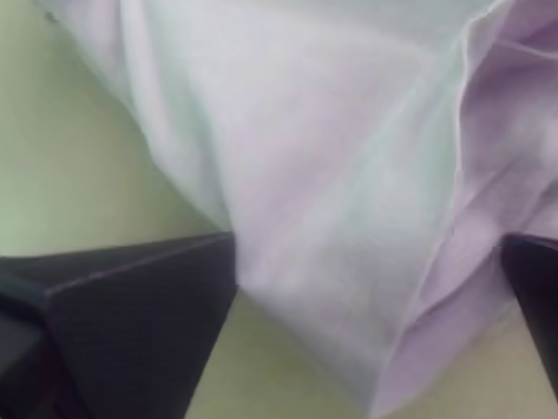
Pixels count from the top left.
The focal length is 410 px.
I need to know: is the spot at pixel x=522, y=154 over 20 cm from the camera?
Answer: no
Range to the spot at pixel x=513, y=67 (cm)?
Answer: about 10.2 cm
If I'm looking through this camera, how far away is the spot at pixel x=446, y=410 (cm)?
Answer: about 14.8 cm
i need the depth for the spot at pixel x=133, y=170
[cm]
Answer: about 18.6 cm
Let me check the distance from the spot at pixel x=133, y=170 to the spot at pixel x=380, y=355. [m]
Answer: about 0.140 m
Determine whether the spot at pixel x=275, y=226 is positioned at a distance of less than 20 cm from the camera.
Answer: yes
